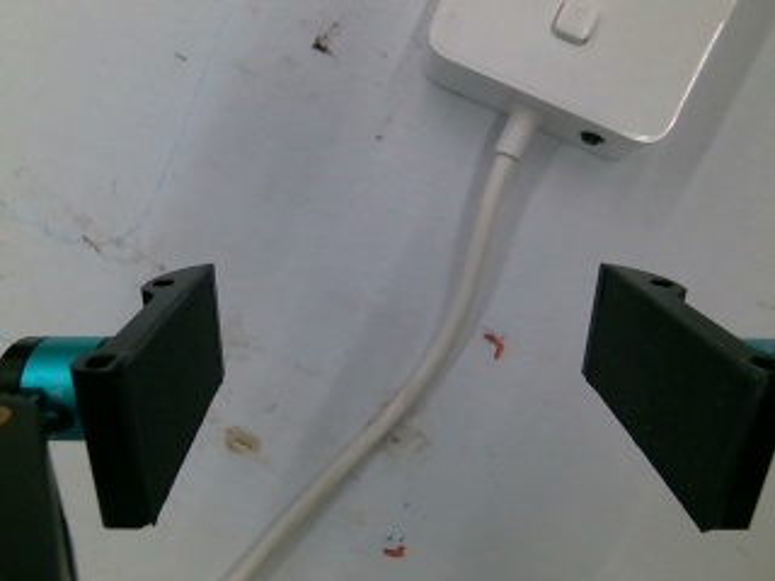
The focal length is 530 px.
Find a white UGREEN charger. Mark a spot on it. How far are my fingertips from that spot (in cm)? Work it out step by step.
Where the fingertips would meet: pixel (403, 325), depth ≈ 11.4 cm
White UGREEN charger: pixel (594, 61), depth ≈ 16.8 cm
Ahead = object depth − fingertip depth = 16.8 − 11.4 = 5.4 cm
Right of the fingertips ≈ 6.6 cm
Down from the fingertips ≈ -8.1 cm
Total distance = √(ahead² + right² + down²) = √(5.4² + 6.6² + (-8.1)²) = 11.8 cm
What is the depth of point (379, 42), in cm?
20.3
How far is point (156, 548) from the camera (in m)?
0.232
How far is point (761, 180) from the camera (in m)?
0.193
